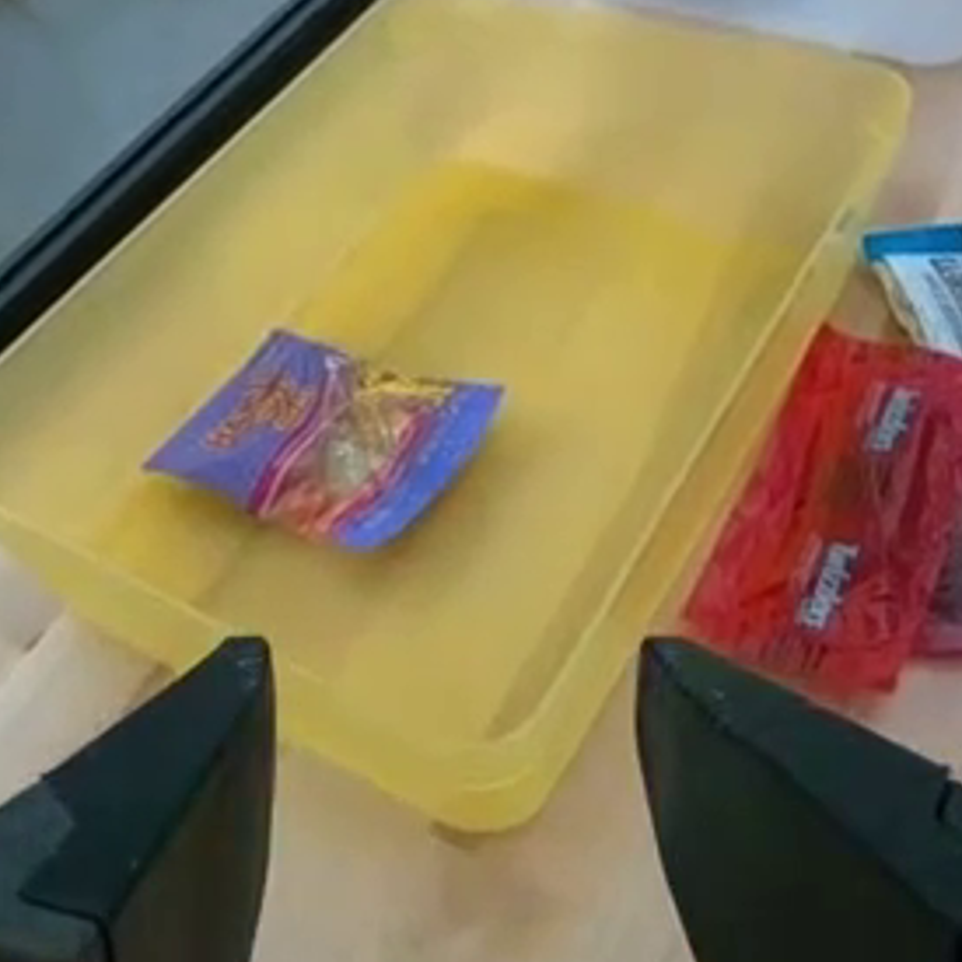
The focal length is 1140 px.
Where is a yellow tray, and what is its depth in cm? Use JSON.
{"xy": [536, 201], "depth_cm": 42.3}
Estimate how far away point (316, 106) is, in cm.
39.7
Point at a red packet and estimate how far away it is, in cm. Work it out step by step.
Position in the image: (816, 582)
Endpoints: (749, 478), (945, 543)
Size in pixels = sqrt((945 - 749)^2 + (543 - 478)^2) = 206 px
Real size: about 5.2 cm
Distance from the camera = focal length * real size / size in pixels = 1140 * 5.2 / 206 = 28.8 cm
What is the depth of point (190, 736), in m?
0.082
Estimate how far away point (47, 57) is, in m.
2.277
